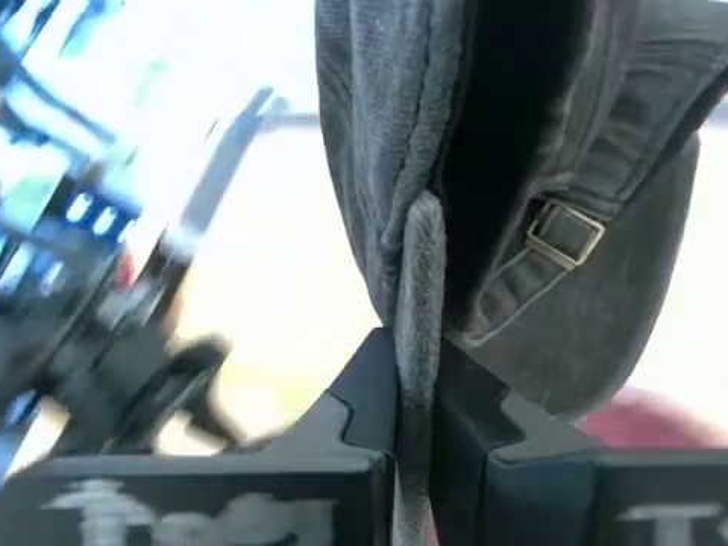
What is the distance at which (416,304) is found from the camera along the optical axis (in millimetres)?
84

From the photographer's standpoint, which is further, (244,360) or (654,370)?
(244,360)

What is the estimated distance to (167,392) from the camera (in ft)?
1.290

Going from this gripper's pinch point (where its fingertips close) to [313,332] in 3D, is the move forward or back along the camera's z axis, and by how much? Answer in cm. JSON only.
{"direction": "forward", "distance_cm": 42.9}

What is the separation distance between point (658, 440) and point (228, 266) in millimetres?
513

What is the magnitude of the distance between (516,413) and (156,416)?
0.378m

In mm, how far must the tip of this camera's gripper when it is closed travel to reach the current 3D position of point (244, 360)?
495

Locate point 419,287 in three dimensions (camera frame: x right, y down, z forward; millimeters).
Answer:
(9, 2, 83)

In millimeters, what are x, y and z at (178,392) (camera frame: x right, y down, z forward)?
(-151, 96, 400)

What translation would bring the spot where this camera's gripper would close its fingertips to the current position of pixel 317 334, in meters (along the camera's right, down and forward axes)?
(-0.061, 0.048, 0.426)

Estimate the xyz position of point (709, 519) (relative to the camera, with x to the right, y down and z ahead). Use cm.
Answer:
(2.5, 1.7, 3.5)

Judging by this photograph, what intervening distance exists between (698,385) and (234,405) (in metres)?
0.441

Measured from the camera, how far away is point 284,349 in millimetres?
550

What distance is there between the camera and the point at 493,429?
63mm

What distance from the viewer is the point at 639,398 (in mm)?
355

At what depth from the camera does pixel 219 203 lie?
28.29 inches

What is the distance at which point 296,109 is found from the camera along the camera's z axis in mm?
711

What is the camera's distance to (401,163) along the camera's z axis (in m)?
0.087

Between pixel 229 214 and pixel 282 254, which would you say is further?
pixel 229 214

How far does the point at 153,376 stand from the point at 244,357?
0.647ft

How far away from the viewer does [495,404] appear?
70 millimetres

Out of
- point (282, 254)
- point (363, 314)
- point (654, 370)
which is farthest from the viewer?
point (282, 254)

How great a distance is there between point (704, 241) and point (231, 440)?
0.413 metres

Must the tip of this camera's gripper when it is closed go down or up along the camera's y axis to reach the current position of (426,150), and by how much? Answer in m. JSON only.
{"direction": "up", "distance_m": 0.039}

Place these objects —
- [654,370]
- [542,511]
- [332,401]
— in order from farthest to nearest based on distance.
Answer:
[654,370] > [332,401] > [542,511]

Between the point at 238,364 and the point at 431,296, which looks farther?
the point at 238,364

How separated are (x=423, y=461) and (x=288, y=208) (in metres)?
0.573
